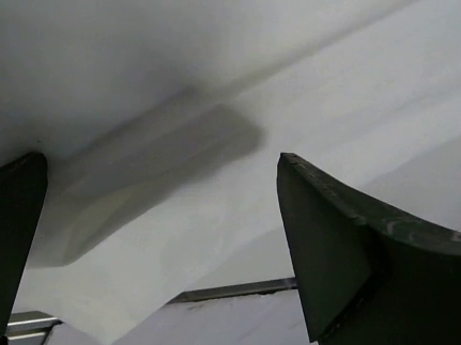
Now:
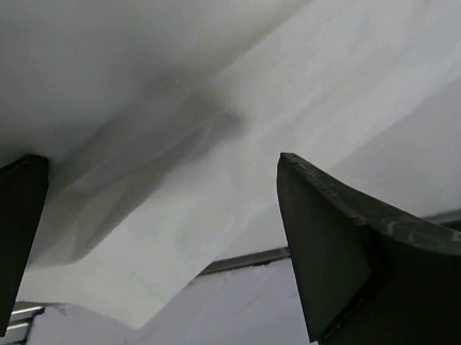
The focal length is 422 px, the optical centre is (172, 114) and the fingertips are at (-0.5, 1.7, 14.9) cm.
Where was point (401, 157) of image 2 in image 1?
[404, 197]
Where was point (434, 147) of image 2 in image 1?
[436, 191]
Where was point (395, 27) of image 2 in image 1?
[406, 80]
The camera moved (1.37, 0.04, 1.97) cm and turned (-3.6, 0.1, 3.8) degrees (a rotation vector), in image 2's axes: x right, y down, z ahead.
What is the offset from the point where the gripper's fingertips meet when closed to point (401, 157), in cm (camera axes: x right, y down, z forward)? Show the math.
Same point in image 1: (404, 197)
Lens distortion: small
Corrected for the turn = (404, 197) rotated by (3.6, -0.1, -3.8) degrees = (405, 154)
Shift in x = 405 - 401 = 4 px, too small to triangulate
Estimated depth ≈ 25.9 cm
Right of the camera ≈ 14.2 cm
Down from the camera ≈ 2.7 cm
From the fingertips = (right, down, depth) - fingertips = (14.2, 2.7, 25.9) - (-0.5, 1.7, 14.9) = (14.7, 1.0, 11.0) cm
Between the fingers? no
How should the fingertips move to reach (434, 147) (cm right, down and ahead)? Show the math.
Same point in image 1: (436, 191)
Lens distortion: small
Corrected for the turn = (436, 191) rotated by (3.6, -0.1, -3.8) degrees = (436, 146)
Shift in x = 436 - 434 = 2 px, too small to triangulate
Estimated depth ≈ 27.0 cm
Right of the camera ≈ 17.0 cm
Down from the camera ≈ 2.2 cm
From the fingertips = (right, down, depth) - fingertips = (17.0, 2.2, 27.0) - (-0.5, 1.7, 14.9) = (17.5, 0.5, 12.1) cm
Between the fingers? no
